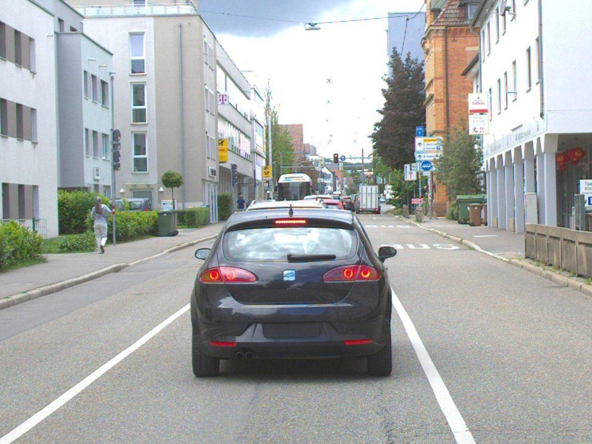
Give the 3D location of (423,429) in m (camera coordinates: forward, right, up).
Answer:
(11.61, 0.86, -1.38)

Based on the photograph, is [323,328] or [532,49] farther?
[532,49]

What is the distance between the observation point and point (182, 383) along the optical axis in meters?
14.5

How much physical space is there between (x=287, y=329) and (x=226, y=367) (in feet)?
2.36

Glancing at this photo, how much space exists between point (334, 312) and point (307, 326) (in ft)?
0.90

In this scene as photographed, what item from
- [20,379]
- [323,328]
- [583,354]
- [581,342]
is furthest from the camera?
[581,342]

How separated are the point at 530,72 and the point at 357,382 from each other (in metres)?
46.4

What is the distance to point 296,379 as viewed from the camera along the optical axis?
14.7 meters

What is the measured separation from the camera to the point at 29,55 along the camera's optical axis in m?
65.1

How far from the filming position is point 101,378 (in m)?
15.3

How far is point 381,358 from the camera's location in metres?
14.1

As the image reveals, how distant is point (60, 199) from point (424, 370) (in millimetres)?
56446

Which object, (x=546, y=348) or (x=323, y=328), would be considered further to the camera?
(x=546, y=348)

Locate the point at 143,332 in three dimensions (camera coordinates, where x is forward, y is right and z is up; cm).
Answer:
(2013, -177, -127)

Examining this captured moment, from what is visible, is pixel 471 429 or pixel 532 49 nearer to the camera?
pixel 471 429

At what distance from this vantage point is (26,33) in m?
64.4

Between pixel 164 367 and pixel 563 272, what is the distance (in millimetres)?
16880

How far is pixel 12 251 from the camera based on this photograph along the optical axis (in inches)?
1431

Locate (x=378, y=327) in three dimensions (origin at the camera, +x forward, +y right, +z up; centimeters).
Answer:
(1399, 67, -85)

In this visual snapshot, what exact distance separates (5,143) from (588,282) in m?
35.6

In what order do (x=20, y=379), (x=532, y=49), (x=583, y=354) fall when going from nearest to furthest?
(x=20, y=379)
(x=583, y=354)
(x=532, y=49)

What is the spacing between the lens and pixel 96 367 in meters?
16.4

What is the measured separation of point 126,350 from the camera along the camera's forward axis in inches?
714
